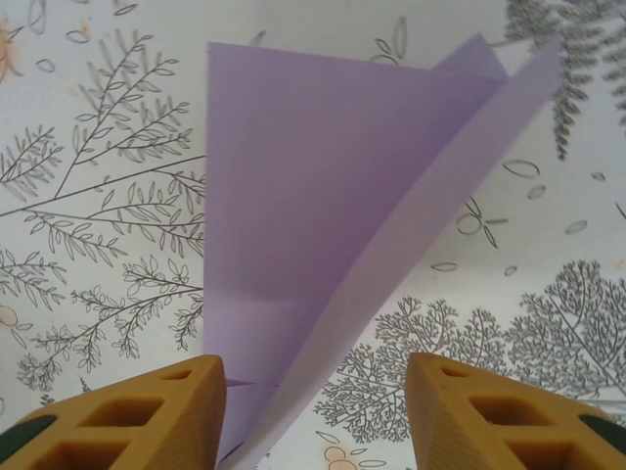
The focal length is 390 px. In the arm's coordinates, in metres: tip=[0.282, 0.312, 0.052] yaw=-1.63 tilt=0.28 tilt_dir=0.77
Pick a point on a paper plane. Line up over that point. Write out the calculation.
Paper plane: at (293, 196)
Where the gripper would land: (339, 308)
Error right in the image ≈ -0.015 m
Error up in the image ≈ 0.037 m
Image right, in the arm's axes = (cos(yaw), sin(yaw)) = (cos(-1.63), sin(-1.63)) = (-0.059, -0.998)
Image up, in the arm's axes = (-sin(yaw), cos(yaw)) = (0.998, -0.059)
Move = error right × image right + error up × image up = -0.015 × (-0.059, -0.998) + 0.037 × (0.998, -0.059) = (0.038, 0.013) m
Goal = tip + move = (0.282, 0.312) + (0.038, 0.013) = (0.320, 0.325) m
Length of the move = √(0.038² + 0.013²) = 0.040 m
Lined up to begin with (within 0.02 m)? 0.040 ≥ 0.02, so no
